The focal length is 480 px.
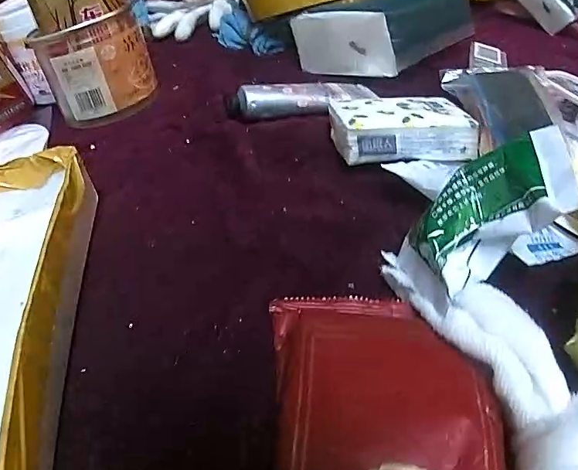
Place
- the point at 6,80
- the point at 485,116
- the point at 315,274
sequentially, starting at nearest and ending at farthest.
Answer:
1. the point at 315,274
2. the point at 485,116
3. the point at 6,80

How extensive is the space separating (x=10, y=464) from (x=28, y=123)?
1.095 feet

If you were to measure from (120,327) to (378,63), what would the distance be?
9.56 inches

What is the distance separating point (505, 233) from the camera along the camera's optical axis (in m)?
0.141

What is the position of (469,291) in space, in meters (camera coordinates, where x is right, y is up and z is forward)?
(0.056, -0.015, 0.140)

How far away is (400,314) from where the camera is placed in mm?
154

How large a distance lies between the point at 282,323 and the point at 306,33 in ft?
0.827

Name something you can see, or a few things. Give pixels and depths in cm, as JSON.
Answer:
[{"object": "red soft pack", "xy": [372, 391], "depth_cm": 12.7}, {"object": "teal box", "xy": [379, 28], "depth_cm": 29.3}, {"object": "gold-rimmed white tray", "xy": [47, 267], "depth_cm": 15.8}]

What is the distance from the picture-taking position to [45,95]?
376mm

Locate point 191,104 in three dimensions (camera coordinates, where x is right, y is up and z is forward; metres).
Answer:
(-0.065, 0.095, 0.328)

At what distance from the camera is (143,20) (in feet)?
1.483

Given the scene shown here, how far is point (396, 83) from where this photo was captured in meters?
0.325

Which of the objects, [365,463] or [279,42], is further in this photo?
[279,42]

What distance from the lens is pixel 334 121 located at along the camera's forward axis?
25.0cm

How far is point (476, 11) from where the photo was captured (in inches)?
19.42

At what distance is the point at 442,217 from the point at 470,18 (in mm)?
304

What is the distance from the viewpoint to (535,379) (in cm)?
11.7

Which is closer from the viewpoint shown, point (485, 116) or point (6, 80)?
point (485, 116)
